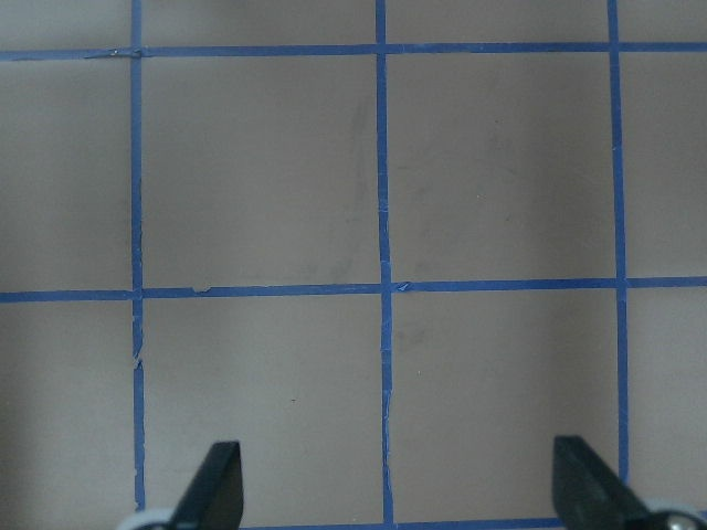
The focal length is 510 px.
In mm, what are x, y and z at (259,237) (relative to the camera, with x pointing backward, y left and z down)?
(-503, 94, -28)

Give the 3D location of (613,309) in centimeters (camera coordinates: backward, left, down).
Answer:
(-51.2, -25.9, 4.3)

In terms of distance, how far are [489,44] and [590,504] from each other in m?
0.483

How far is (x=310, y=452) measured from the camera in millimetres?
505

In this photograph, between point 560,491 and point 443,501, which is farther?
point 443,501

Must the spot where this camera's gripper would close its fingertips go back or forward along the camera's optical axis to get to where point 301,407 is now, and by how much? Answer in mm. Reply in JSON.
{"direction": "forward", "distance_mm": 344}

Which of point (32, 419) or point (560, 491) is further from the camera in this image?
point (32, 419)

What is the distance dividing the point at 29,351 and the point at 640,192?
622mm

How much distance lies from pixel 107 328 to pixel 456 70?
42.7 centimetres

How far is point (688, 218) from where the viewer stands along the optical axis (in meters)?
0.513

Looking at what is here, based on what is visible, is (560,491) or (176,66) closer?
(560,491)

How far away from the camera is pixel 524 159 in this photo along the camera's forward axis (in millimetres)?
510

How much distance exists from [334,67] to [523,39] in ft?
0.625

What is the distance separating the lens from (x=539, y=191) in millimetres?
510

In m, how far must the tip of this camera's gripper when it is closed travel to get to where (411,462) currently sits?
0.375

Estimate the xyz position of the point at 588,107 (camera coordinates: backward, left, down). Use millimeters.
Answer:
(-511, -233, -159)

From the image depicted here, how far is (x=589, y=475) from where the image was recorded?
0.404 ft

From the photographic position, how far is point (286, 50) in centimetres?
50.5

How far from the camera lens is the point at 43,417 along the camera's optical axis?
1.630 feet

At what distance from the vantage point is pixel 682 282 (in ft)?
1.682

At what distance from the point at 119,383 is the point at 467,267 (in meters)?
0.359

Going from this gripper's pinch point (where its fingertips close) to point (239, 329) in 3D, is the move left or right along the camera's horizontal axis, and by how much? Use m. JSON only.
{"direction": "left", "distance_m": 0.126}

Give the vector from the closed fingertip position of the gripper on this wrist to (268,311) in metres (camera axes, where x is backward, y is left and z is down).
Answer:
(-0.343, 0.096, -0.013)

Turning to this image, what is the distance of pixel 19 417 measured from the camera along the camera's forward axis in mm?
496

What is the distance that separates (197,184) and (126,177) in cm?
6.9
